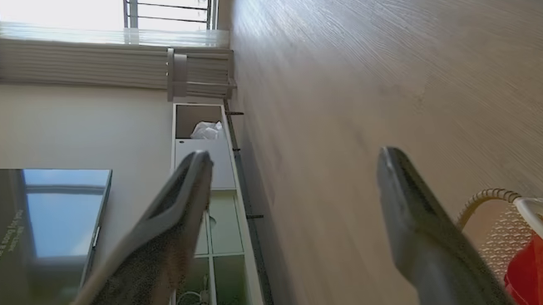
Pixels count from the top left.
Camera distance of the television @ (1, 262)?
a) 952cm b) 435cm c) 199cm
=> c) 199cm
Along the viewing direction, how far away is the low cabinet @ (212, 262)?
a) 55cm b) 314cm c) 99cm d) 176cm
=> d) 176cm
Given the surface at (3, 126) and the surface at (387, 53), return the one closer to the camera.
a) the surface at (3, 126) b) the surface at (387, 53)
=> b) the surface at (387, 53)
